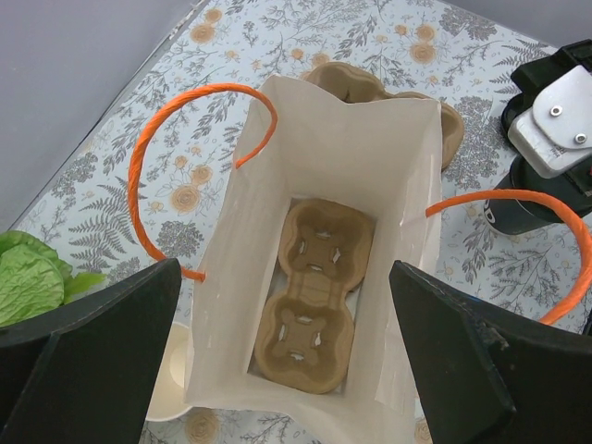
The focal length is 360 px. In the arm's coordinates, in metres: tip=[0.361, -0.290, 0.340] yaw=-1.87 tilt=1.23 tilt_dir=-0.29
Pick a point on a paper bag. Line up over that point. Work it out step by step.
Paper bag: pixel (368, 157)
Spot straight below the gripper: (294, 328)
Offset right in the image ≈ 0.064 m
Offset up in the image ≈ 0.124 m
Image right, in the arm's axes = (cos(yaw), sin(yaw)) = (cos(-1.87), sin(-1.87)) = (-0.295, -0.956)
Image up, in the arm's axes = (-sin(yaw), cos(yaw)) = (0.956, -0.295)
Move = offset right × image right + offset up × image up = 0.064 × (-0.295, -0.956) + 0.124 × (0.956, -0.295) = (0.100, -0.098) m
Target = tip + move = (0.361, -0.290) + (0.100, -0.098) = (0.461, -0.388) m
Length of the move = √(0.100² + (-0.098)²) = 0.140 m
Lined up to begin with (within 0.02 m)? 0.140 ≥ 0.02, so no
